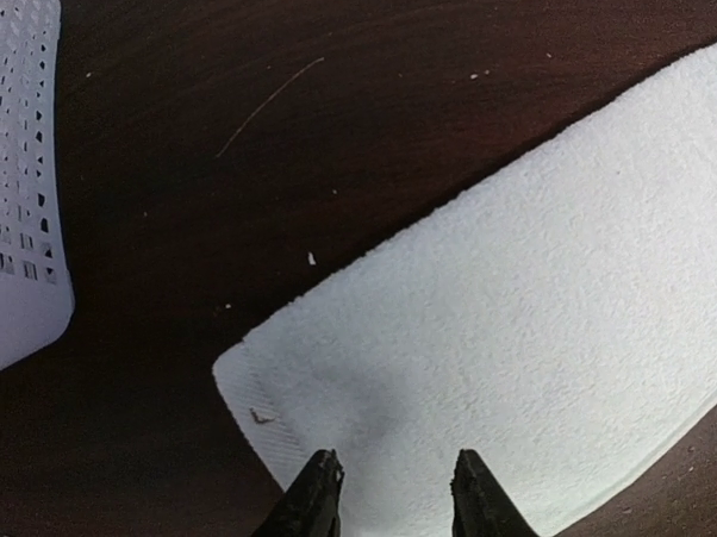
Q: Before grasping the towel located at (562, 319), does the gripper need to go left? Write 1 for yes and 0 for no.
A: 0
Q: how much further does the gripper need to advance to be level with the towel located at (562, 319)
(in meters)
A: Still 0.04 metres.
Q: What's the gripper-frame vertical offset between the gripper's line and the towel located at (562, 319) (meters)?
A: Go 0.02 metres up.
